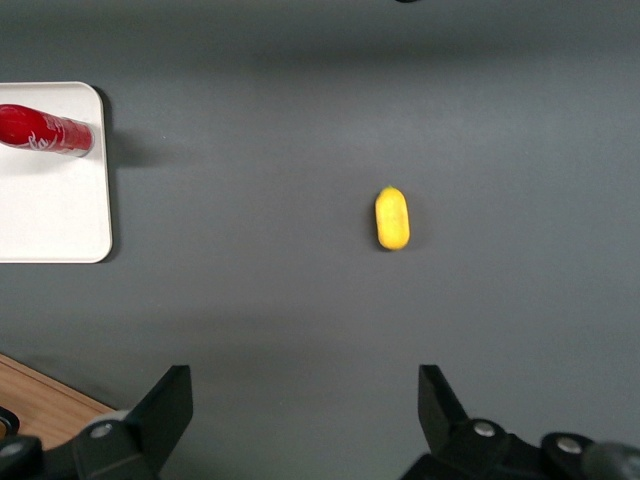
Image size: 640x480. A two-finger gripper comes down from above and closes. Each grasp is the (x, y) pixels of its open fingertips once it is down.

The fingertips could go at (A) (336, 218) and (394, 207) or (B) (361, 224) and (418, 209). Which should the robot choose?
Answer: B

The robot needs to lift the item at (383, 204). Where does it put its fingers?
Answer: [[368, 220], [412, 215]]

